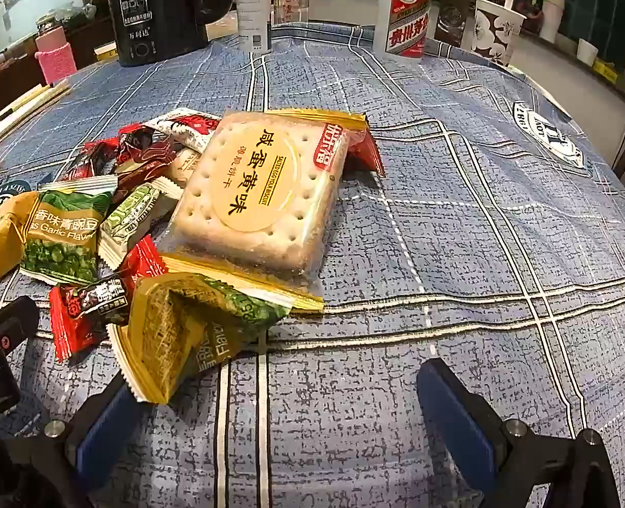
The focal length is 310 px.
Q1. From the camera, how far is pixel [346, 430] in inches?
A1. Approximately 3.8in.

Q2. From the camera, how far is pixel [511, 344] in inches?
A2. Approximately 4.8in.

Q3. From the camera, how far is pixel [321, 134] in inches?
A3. Approximately 5.5in.

